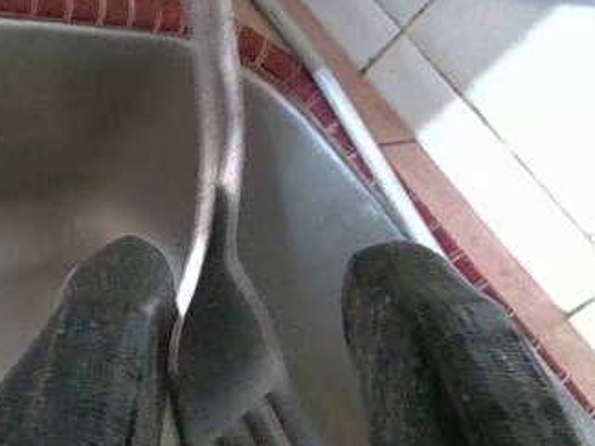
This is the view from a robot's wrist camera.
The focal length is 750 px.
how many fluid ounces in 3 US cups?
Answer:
3 US cups is 24 US fluid ounces.
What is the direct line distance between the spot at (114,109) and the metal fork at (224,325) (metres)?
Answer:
0.281 meters
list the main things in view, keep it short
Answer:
fork, gripper fingers, metal basin, tiles, reddish border
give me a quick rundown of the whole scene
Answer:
A metal fork sits between two dark gripper fingers, over what looks like a metal basin. A reddish patterned border runs along the basin's edge, with pale tiles beyond it and bright light falling on them at the right.
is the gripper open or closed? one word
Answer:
Open
